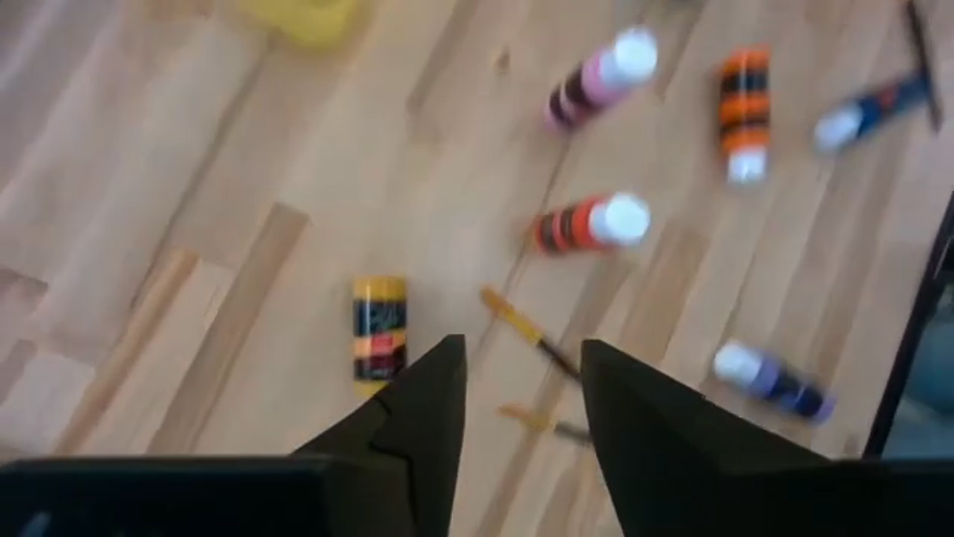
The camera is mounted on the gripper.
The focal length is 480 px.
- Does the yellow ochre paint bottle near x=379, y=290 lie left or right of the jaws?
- left
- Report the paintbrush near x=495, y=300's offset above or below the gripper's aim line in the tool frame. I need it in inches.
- down 3.2 inches
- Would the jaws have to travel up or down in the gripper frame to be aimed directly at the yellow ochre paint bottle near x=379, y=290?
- down
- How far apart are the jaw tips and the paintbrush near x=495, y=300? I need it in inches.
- about 9.3 inches
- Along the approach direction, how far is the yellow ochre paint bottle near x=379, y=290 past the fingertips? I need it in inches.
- about 6.9 inches
